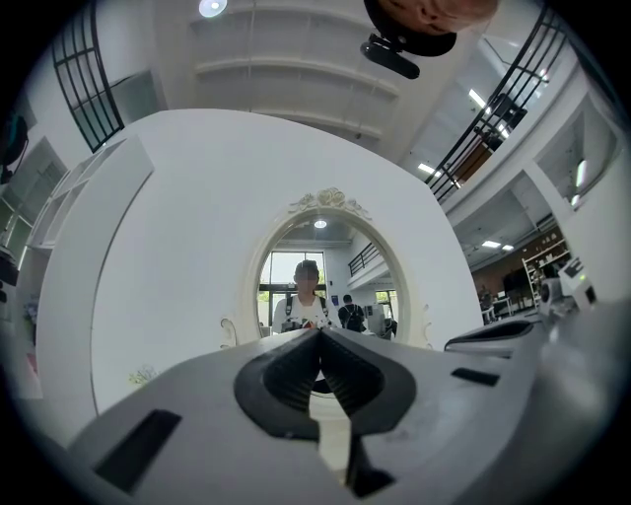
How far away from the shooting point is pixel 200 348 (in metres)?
0.279

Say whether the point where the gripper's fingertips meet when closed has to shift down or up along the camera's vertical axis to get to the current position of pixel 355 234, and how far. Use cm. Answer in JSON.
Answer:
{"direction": "up", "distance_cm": 12.7}

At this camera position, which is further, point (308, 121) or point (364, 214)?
point (308, 121)

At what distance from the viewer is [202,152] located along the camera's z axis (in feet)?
1.978

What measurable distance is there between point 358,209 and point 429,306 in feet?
1.438

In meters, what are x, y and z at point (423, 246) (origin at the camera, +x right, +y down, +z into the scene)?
(0.474, -0.032, 0.584)

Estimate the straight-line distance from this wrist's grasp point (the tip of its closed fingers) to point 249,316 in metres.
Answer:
0.295

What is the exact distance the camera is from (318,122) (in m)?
3.571

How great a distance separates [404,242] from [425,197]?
585 mm

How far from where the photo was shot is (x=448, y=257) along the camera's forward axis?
2.026 feet

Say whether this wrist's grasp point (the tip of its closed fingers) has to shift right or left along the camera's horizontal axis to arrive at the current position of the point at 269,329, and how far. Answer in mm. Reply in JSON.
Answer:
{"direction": "left", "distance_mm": 134}

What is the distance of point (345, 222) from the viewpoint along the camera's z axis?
554mm

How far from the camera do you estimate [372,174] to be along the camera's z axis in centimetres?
77.3

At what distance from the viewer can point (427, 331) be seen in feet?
1.281

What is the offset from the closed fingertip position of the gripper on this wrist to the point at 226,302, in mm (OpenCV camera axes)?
(-246, 75, 232)

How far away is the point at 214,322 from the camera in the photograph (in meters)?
0.315

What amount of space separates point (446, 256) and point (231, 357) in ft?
2.913

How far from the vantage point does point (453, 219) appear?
6.894 feet

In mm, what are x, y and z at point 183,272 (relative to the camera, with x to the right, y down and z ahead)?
(-398, 58, 353)

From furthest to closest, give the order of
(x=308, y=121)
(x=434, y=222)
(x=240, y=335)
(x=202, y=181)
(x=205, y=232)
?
1. (x=308, y=121)
2. (x=434, y=222)
3. (x=202, y=181)
4. (x=205, y=232)
5. (x=240, y=335)

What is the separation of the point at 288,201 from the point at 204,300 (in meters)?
0.419

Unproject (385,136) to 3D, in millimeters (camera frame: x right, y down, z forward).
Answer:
(2183, -3785, 3843)

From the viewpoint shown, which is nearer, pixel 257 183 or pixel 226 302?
pixel 226 302

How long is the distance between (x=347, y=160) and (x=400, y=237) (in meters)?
0.559

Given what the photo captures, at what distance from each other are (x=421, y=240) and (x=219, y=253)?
79.9 centimetres

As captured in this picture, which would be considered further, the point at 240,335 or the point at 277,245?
the point at 277,245

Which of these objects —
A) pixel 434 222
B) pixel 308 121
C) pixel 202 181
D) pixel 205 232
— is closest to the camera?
pixel 205 232
